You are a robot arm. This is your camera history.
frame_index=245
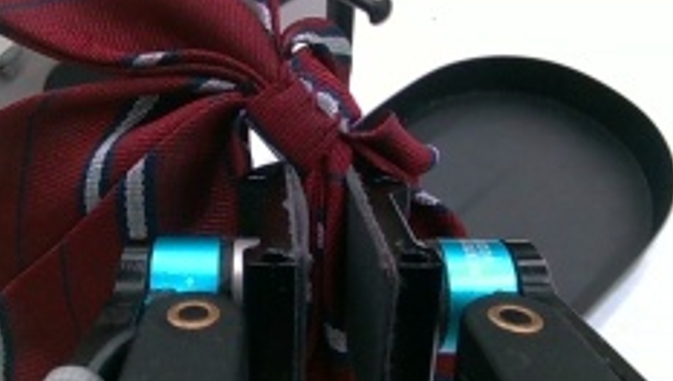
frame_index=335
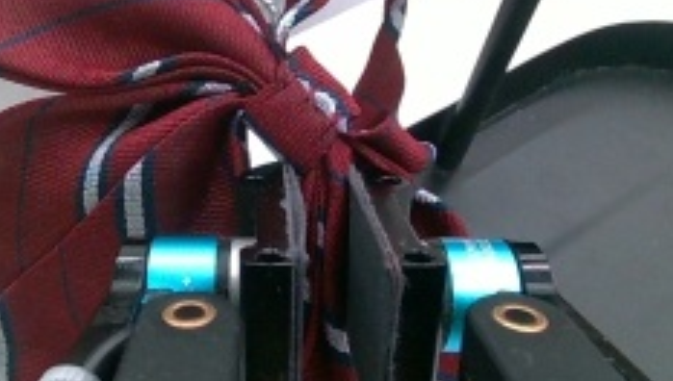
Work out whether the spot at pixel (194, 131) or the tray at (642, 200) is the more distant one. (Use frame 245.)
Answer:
tray at (642, 200)
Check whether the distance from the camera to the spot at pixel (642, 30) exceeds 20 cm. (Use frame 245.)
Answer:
yes
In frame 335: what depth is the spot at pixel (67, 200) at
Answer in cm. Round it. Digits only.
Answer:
10
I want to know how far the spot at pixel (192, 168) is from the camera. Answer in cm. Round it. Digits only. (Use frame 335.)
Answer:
10
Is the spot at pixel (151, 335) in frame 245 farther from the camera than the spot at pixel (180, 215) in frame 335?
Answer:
no
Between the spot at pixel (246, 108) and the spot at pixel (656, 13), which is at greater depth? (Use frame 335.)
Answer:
spot at pixel (656, 13)
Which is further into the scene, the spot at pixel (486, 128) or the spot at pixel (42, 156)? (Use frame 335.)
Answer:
spot at pixel (486, 128)
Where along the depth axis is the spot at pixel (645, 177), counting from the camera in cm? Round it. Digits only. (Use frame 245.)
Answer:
37
